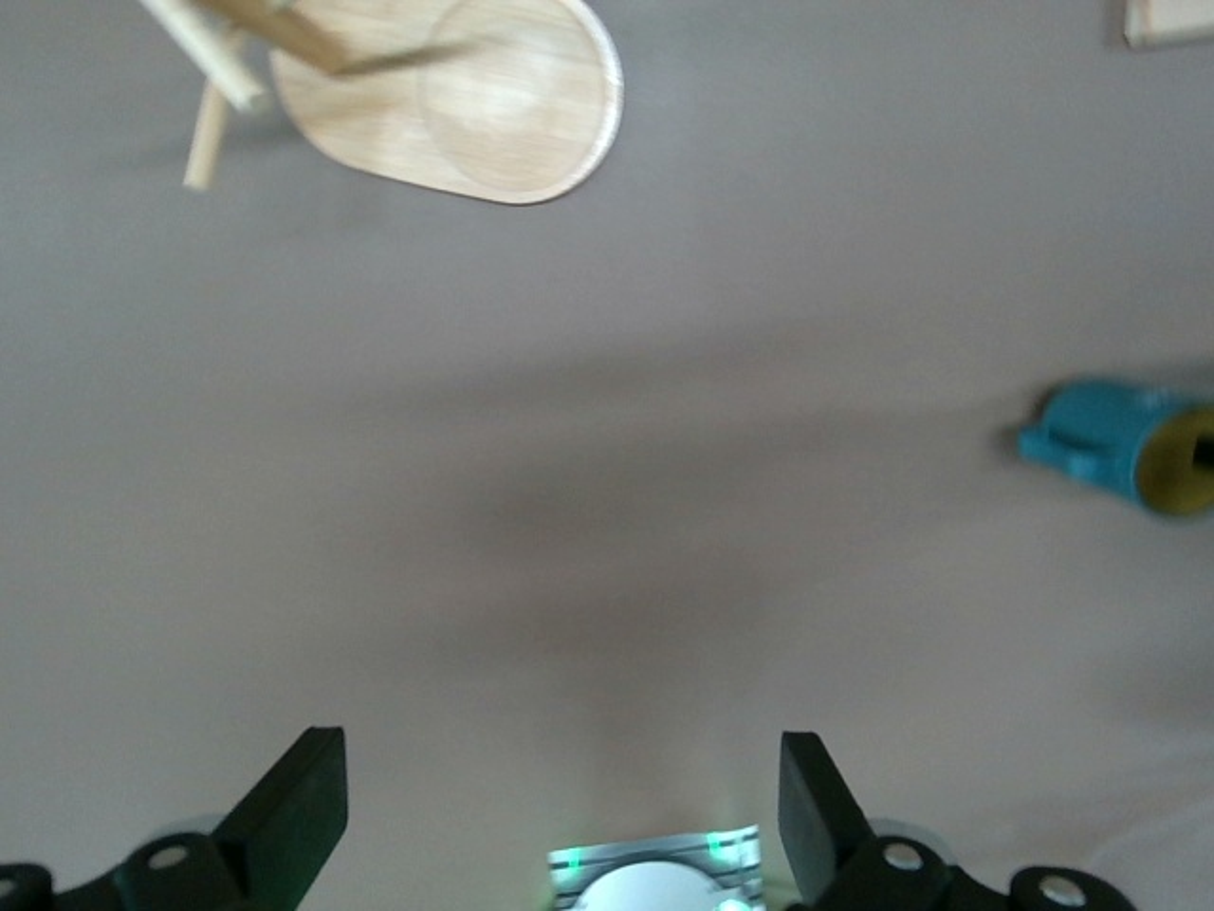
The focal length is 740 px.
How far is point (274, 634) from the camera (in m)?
0.59
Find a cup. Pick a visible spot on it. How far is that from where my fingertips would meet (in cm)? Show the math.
Where the fingertips would meet: pixel (566, 741), depth ~ 16.4 cm
Cup: pixel (1110, 443), depth ~ 47.1 cm
Forward = object depth - fingertip depth = 47.1 - 16.4 = 30.7 cm
Right of the fingertips ~ 33.2 cm
Down from the fingertips ~ -7.5 cm
Distance = sqrt(forward**2 + right**2 + down**2) = sqrt(30.7**2 + 33.2**2 + (-7.5)**2) = 45.8 cm
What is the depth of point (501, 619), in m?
0.60
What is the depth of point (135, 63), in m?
0.46
